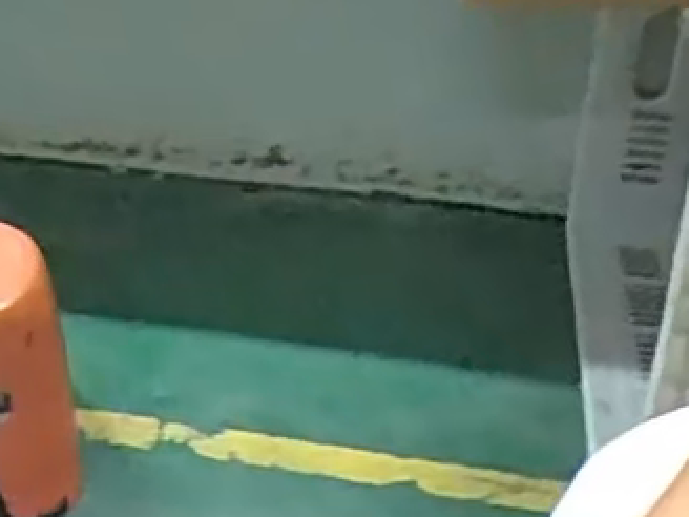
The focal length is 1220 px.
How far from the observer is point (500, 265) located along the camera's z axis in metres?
1.649

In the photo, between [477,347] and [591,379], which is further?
[477,347]

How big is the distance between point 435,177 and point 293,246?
21.2 centimetres

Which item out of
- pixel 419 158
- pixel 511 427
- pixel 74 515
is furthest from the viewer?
pixel 419 158

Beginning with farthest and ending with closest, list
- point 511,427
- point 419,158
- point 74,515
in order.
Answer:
point 419,158 → point 511,427 → point 74,515

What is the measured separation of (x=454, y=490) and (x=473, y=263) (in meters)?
0.565

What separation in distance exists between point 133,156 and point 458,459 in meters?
0.715

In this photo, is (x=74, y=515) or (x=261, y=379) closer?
(x=74, y=515)

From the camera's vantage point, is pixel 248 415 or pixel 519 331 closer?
pixel 248 415

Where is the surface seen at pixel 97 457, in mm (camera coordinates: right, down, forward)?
(-228, 184, 1115)

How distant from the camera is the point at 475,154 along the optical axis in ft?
5.239

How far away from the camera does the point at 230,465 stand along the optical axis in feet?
3.668

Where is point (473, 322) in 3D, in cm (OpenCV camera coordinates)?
(17.5, 8.7, 167.9)

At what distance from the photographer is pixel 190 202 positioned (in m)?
1.635

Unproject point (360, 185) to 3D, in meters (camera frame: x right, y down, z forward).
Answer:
(0.020, -0.096, 1.617)

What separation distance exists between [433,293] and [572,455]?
20.65 inches

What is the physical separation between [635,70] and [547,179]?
0.179 meters

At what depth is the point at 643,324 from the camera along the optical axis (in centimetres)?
136.9

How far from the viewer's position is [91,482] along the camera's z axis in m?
1.071

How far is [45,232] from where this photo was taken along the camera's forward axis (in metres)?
1.674

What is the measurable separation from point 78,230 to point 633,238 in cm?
73.4

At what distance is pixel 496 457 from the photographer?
1152mm

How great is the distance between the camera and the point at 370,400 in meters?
1.199
